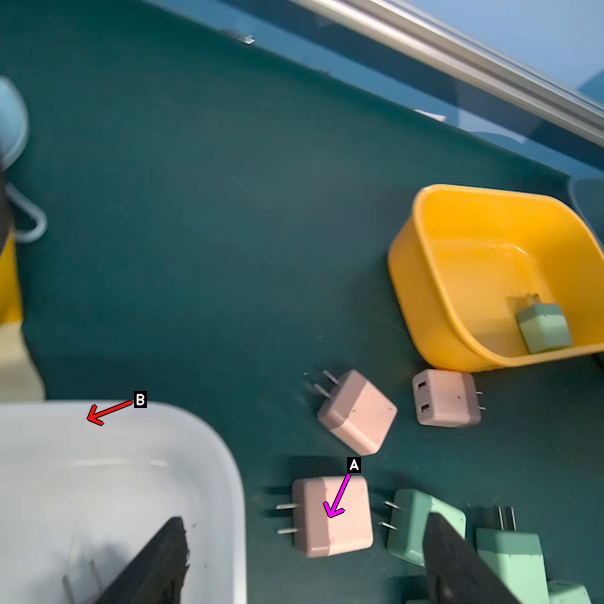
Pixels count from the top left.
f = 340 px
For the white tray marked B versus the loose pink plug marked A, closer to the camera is the white tray.
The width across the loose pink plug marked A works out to 4.8 cm.
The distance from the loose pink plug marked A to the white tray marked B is 14.0 cm.
